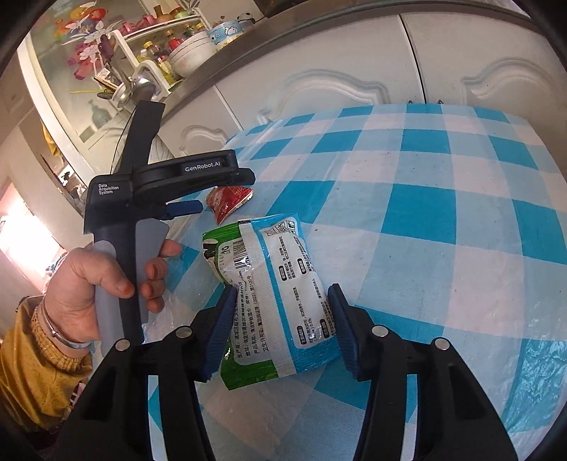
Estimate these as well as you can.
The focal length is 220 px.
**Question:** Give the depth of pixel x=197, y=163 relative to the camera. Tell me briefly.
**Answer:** Approximately 5.9 in.

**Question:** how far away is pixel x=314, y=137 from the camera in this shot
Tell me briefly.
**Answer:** 11.5 in.

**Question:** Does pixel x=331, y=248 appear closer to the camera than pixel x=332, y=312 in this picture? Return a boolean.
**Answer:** false

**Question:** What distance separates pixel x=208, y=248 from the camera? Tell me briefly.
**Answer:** Looks like 5.9 in.

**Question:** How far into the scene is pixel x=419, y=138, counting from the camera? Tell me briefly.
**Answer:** Around 7.7 in.

